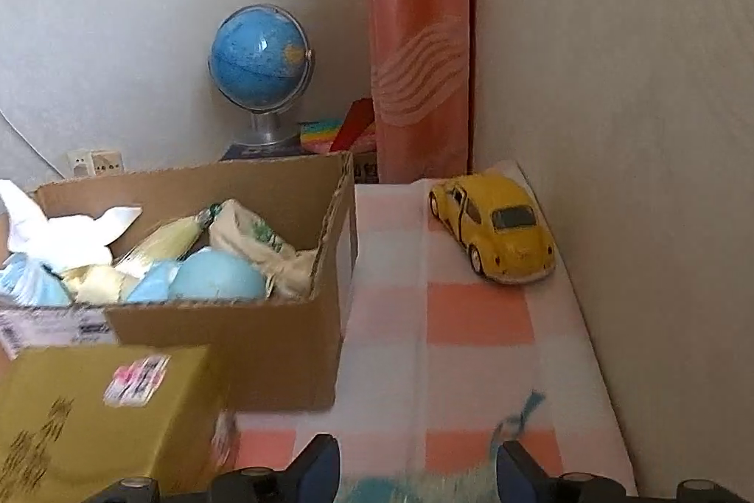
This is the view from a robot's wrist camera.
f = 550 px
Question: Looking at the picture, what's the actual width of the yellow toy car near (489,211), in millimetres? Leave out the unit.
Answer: 49

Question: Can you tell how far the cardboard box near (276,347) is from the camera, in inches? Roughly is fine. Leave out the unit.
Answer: 8

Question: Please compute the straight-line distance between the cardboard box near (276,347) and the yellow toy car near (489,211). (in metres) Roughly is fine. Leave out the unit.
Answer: 0.16

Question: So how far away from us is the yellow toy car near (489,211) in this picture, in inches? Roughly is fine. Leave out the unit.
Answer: 12

